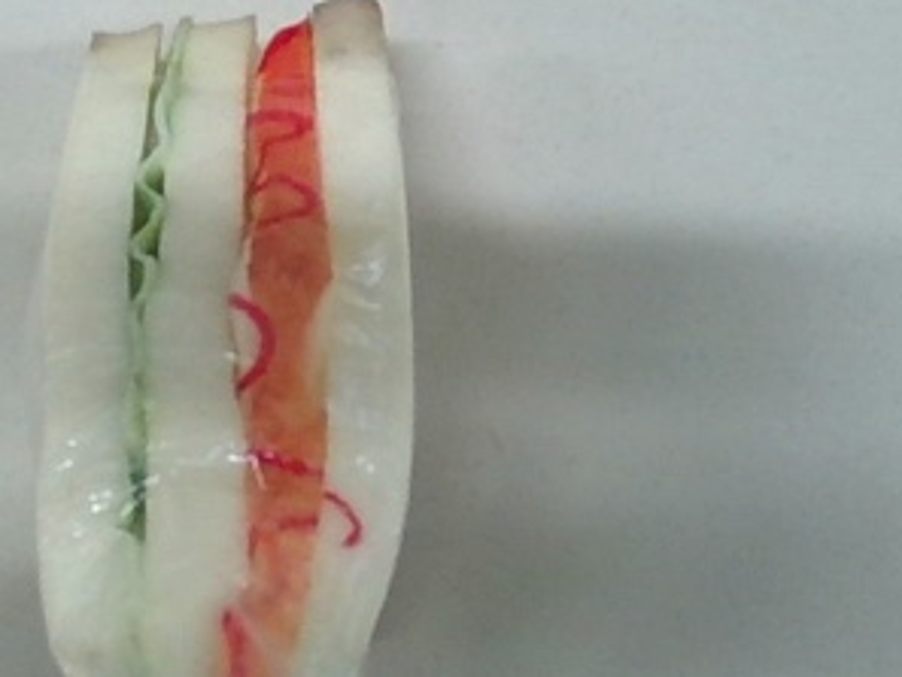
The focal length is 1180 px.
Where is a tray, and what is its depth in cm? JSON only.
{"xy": [836, 271], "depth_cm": 22.6}
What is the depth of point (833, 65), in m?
0.216
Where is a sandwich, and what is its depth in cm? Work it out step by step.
Position in the image: (223, 481)
Edge pixels: (37, 528), (402, 528)
Apparent size = 402 - 37 = 365 px
True size: about 4.2 cm
Depth = focal length * true size / apparent size = 1180 * 4.2 / 365 = 13.6 cm
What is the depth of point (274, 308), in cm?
14.7
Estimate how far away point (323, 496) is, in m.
0.138
